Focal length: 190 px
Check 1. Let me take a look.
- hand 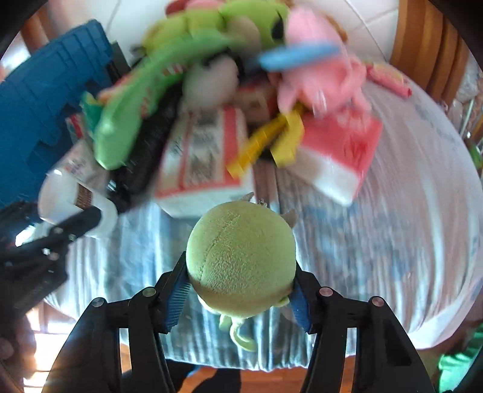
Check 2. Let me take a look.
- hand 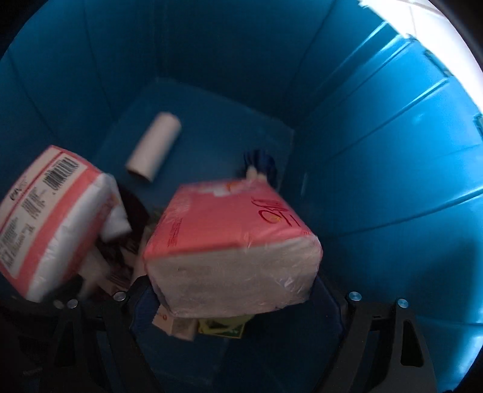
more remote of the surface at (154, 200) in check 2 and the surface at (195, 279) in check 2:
The surface at (154, 200) in check 2
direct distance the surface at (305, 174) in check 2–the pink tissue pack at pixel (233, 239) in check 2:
0.21 meters
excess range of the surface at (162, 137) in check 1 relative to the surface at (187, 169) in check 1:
0.04 meters
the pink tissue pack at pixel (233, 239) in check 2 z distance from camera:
0.08 meters
